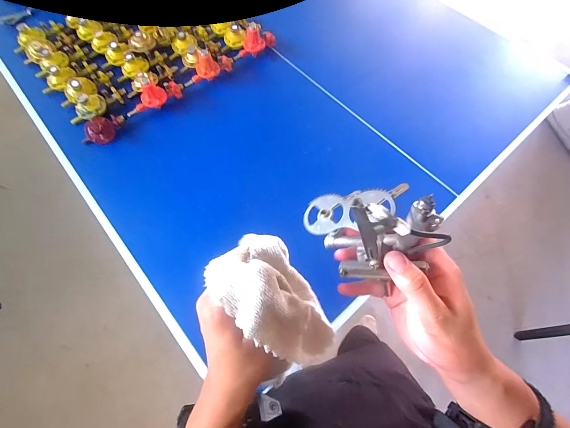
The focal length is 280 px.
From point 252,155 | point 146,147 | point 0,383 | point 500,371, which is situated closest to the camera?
point 500,371

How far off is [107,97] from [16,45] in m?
0.477

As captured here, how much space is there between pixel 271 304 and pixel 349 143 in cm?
81.7

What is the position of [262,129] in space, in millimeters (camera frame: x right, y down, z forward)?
(-82, -312, 1029)

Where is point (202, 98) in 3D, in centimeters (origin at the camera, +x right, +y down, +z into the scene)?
(-27.1, -38.2, 92.2)

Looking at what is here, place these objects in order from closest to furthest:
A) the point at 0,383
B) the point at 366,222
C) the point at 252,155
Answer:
the point at 366,222
the point at 252,155
the point at 0,383

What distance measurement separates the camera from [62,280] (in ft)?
4.724

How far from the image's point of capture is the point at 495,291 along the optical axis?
1.422 metres

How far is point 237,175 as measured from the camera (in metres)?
1.067

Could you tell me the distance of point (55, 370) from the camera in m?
1.319

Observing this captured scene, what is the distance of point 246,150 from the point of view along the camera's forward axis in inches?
41.19

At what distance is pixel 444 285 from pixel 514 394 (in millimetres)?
111

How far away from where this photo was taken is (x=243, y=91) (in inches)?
38.17

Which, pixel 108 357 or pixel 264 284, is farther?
pixel 108 357

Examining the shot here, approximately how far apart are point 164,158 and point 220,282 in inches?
32.01

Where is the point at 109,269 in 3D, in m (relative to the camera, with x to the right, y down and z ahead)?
(-0.900, 0.287, 1.438)

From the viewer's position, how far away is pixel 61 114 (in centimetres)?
86.5

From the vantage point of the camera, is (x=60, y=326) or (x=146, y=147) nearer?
(x=146, y=147)

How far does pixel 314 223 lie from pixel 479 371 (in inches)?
7.03

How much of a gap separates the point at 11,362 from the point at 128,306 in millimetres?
592

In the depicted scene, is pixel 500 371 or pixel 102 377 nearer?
pixel 500 371

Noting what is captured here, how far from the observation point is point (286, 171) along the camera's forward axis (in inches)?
42.03

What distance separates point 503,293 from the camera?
140.5 centimetres
